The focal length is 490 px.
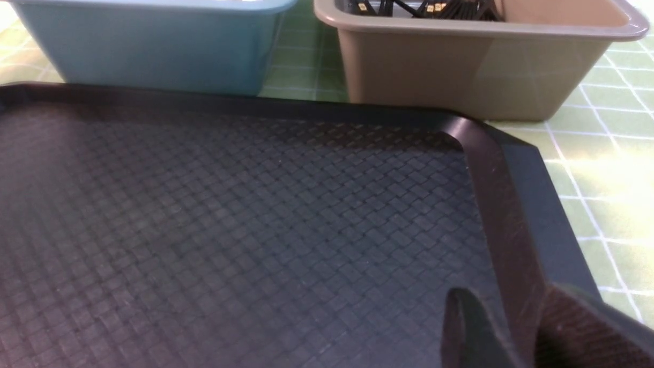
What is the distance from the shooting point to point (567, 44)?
1.104ft

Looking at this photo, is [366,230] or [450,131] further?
[450,131]

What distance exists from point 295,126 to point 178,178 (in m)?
0.10

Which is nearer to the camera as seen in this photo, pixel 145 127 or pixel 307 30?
pixel 145 127

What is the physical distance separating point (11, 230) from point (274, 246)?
0.16 meters

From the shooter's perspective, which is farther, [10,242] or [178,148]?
[178,148]

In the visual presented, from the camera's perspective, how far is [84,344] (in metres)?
0.24

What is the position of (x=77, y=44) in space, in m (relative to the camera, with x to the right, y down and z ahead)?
(-0.187, -0.105, 0.373)

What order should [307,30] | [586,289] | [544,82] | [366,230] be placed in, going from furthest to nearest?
[307,30] > [544,82] > [366,230] > [586,289]

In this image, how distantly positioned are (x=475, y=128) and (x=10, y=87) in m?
0.37

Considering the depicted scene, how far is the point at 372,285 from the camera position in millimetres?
276

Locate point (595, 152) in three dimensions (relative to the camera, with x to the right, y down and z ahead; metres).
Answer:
(0.209, -0.024, 0.378)

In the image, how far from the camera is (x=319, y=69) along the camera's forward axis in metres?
0.46

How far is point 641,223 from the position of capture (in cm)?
32.1

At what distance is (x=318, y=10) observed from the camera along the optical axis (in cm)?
34.3

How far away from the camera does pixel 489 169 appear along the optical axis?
334mm

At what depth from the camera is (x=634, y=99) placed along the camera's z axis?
0.44 meters

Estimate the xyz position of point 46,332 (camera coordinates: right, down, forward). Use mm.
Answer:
(-142, 76, 248)

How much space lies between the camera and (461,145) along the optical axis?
1.229ft

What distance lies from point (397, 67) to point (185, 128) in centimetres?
16.8

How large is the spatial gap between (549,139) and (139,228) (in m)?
0.31

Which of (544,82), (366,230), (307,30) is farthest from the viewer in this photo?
(307,30)

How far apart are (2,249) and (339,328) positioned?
20.3cm
